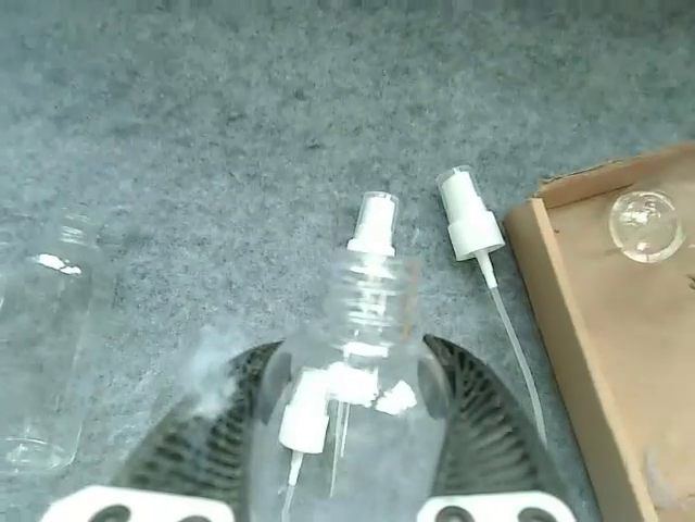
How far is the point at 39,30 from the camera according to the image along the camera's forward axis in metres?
0.250

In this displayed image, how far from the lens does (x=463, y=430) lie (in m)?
0.093

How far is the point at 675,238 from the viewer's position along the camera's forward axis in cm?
24.1

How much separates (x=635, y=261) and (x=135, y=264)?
0.242 m

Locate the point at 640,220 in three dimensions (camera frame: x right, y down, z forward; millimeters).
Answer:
(138, -20, 242)

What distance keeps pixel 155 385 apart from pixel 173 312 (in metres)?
0.034

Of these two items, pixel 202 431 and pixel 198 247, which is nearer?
pixel 202 431

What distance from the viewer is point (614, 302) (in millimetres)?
236

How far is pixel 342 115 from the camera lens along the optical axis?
247 millimetres

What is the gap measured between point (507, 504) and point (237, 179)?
201 millimetres

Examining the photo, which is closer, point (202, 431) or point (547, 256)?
point (202, 431)

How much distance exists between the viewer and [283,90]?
0.814 ft

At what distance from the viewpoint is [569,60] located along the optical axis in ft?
0.832

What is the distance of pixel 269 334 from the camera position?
23.2 cm

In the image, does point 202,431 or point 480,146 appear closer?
point 202,431

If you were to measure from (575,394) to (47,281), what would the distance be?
0.809 feet

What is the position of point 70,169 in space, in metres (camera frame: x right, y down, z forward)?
(-0.142, -0.045, 0.240)

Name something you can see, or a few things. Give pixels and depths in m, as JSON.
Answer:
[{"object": "box wall", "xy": [566, 314], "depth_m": 0.198}]
